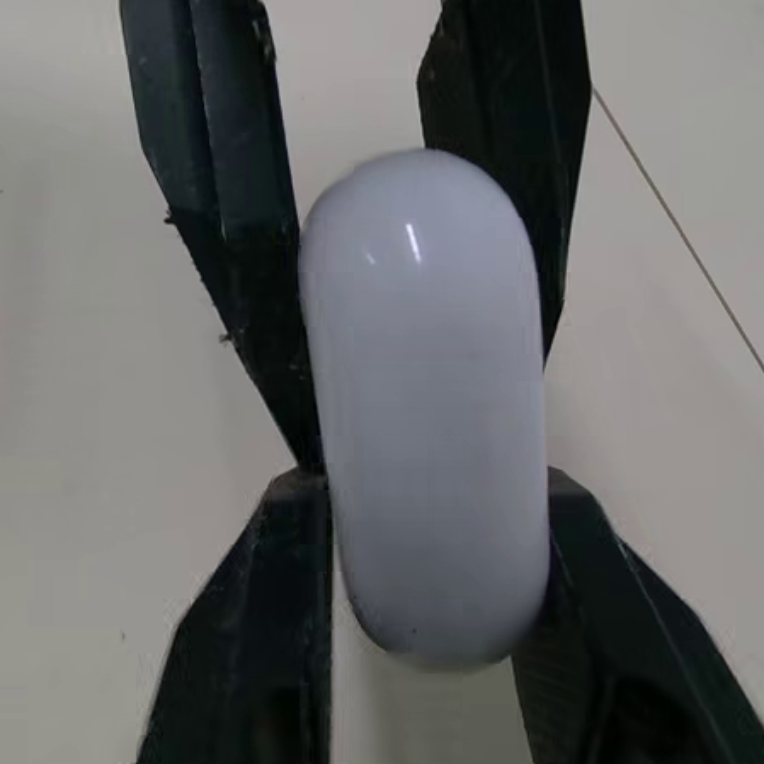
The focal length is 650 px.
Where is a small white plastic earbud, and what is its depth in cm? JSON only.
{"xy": [419, 288], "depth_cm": 6.0}
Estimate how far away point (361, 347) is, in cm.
6.2
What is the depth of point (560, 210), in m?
0.076
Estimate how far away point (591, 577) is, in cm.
6.4
